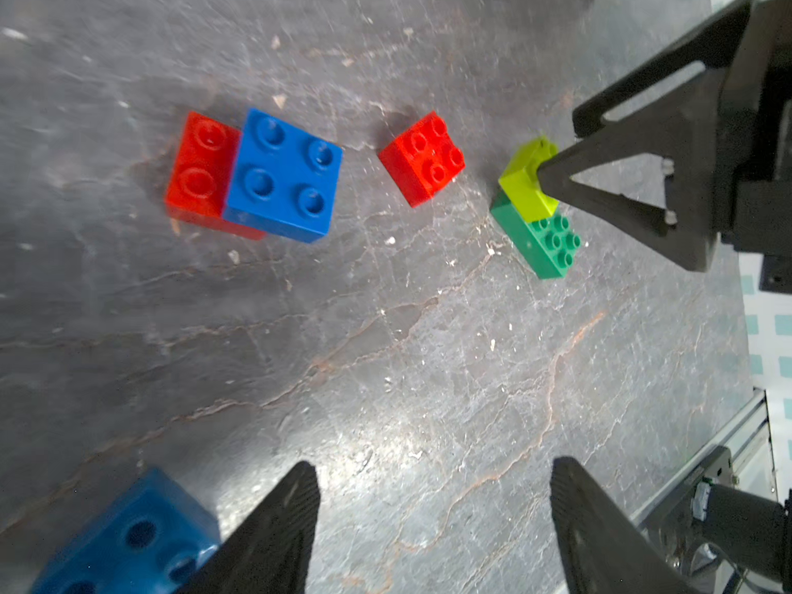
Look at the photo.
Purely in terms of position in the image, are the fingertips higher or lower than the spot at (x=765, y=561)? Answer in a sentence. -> The fingertips are higher in the image.
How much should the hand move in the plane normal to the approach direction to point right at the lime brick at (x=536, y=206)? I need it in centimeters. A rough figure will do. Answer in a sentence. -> Centering the claw on the lime brick at (x=536, y=206) means moving it 6 cm right and 4 cm up.
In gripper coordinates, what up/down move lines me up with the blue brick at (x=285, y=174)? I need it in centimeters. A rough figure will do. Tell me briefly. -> Go 7 cm up.
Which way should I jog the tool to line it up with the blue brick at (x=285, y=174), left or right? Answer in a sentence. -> The lateral correction needed for the blue brick at (x=285, y=174) is to the left.
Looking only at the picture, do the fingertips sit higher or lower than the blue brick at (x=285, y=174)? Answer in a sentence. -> In the picture, the fingertips appear lower than the blue brick at (x=285, y=174).
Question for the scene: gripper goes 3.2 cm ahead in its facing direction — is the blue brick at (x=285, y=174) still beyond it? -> Yes.
